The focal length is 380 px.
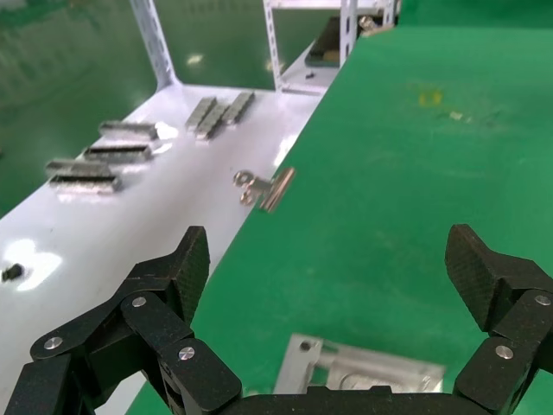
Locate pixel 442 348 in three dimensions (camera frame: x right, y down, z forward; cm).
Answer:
(12.8, 10.8, 27.8)

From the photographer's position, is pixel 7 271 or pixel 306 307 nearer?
pixel 306 307

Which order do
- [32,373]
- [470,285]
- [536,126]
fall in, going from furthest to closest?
[536,126] > [470,285] > [32,373]

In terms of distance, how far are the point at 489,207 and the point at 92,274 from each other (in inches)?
19.99

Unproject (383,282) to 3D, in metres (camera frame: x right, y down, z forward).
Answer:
(0.095, 0.066, 0.327)

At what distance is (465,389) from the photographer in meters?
0.074

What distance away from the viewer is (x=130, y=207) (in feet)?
2.033

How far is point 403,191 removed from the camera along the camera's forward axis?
1.329ft

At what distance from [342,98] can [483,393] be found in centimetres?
53.4

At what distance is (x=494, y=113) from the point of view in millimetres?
493

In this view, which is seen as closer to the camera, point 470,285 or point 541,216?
point 470,285

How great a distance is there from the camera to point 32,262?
568 mm

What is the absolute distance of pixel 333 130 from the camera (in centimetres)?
50.5

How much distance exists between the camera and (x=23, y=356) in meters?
0.457

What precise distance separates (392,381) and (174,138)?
617mm

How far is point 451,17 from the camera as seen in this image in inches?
43.36

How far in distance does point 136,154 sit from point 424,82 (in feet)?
1.672

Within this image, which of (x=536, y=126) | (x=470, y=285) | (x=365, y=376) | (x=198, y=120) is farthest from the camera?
(x=198, y=120)

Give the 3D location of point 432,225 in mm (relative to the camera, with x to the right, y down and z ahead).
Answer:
(156, 18, 367)

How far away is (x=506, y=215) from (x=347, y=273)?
6.97 inches

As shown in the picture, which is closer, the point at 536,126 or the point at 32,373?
the point at 32,373

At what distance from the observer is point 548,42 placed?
0.622 meters

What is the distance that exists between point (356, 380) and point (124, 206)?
485mm
